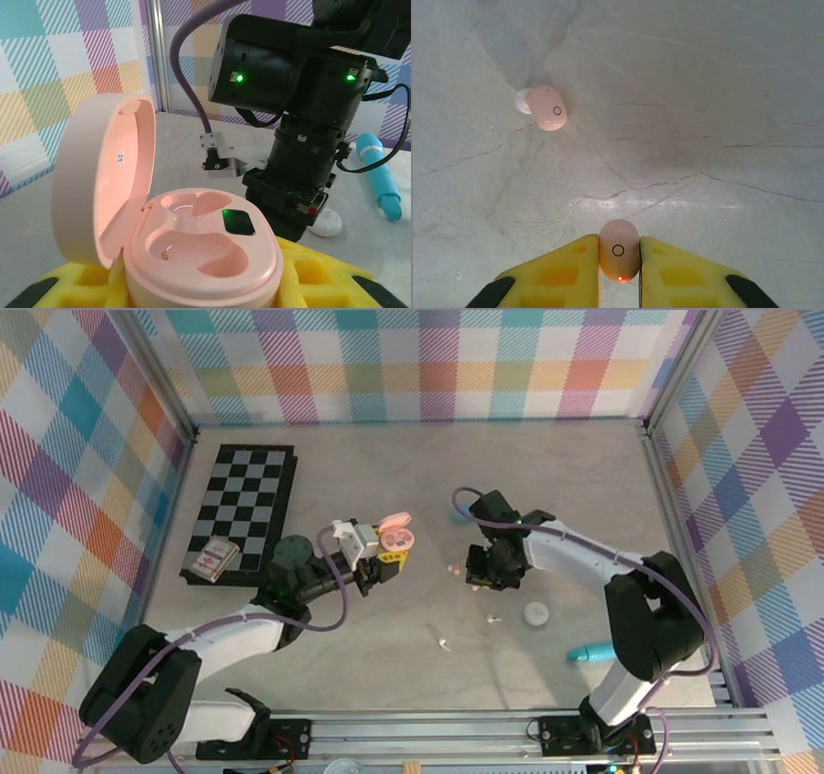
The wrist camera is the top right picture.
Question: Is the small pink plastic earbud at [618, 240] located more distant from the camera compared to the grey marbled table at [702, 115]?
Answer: no

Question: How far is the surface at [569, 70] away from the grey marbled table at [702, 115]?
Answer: ~6.5 cm

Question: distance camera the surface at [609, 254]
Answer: It's about 8.5 cm away.

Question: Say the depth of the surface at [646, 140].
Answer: Estimated at 12.1 cm.

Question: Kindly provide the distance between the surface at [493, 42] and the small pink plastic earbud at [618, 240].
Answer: approx 11.4 cm

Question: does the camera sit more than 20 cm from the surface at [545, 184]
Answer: no

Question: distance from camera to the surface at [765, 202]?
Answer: Roughly 11.6 cm.

